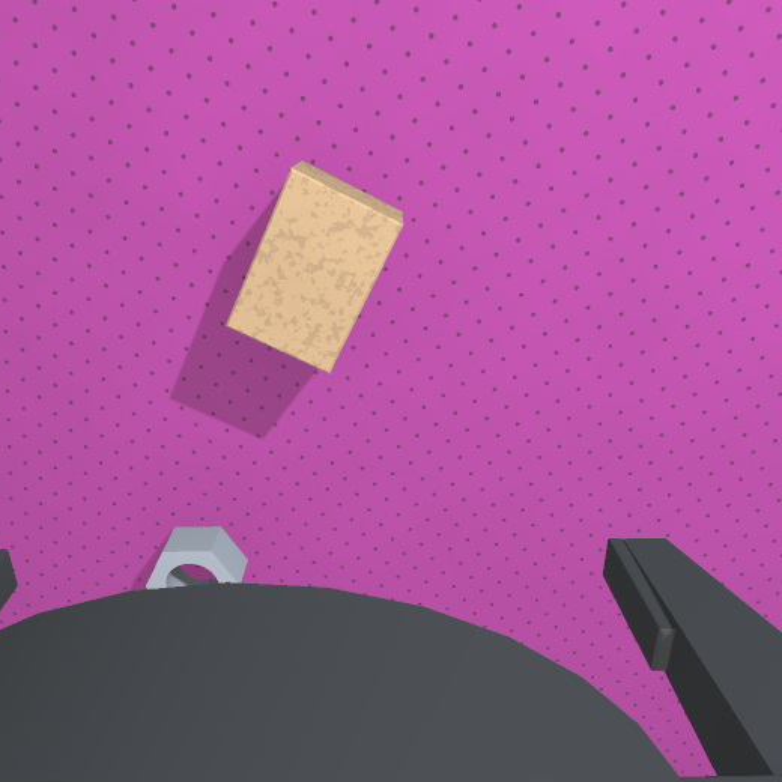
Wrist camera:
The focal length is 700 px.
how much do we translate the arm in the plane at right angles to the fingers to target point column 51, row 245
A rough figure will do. left 5 inches and up 1 inch
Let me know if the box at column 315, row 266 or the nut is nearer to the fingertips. the box
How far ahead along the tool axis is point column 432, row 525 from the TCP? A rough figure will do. approximately 7 inches
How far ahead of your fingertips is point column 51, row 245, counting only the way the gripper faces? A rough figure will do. approximately 7 inches
